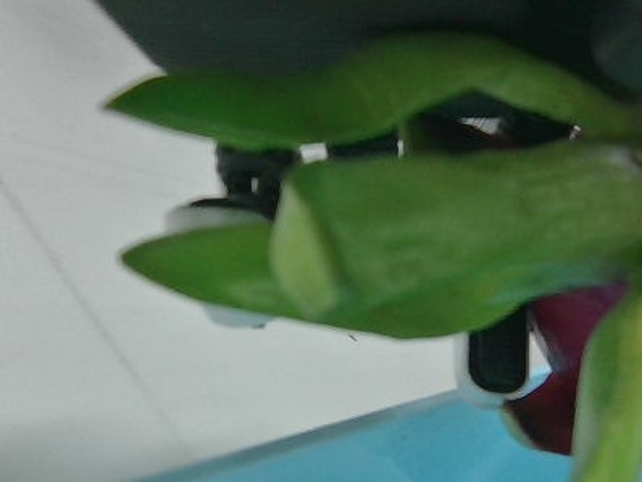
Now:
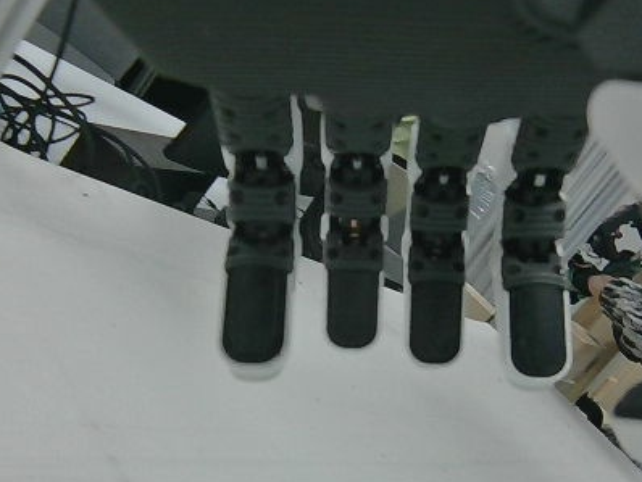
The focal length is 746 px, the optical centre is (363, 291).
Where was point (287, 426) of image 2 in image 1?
[174, 155]
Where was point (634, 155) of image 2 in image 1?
moved
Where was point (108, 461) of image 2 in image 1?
out of view
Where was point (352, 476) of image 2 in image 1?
hidden
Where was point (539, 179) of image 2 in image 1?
moved
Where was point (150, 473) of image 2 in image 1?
[2, 143]
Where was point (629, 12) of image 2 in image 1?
on the gripper
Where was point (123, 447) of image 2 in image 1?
out of view
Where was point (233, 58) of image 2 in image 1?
on the gripper
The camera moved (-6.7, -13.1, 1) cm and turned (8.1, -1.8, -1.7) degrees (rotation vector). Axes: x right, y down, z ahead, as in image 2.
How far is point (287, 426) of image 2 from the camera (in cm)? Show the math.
Same point in image 1: (174, 155)
Lens distortion: small
Corrected for the turn = (174, 155) rotated by (-8.1, 1.8, 1.7) degrees = (204, 257)
Parallax in y = 257 - 426 = -169 px
Pixels from centre = 257 - 291 = -34 px
Depth = (focal length * move down - pixels from centre * move ahead) / parallax = (746 * (-13.1) - (-34) * 1) / (-169) = (-9772.6 - (-34)) / (-169) = -9738.6 / (-169) = 57.6 cm
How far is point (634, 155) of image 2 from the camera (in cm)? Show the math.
Same point in image 1: it moved, so can't triangulate
Estimated depth: about 8.4 cm
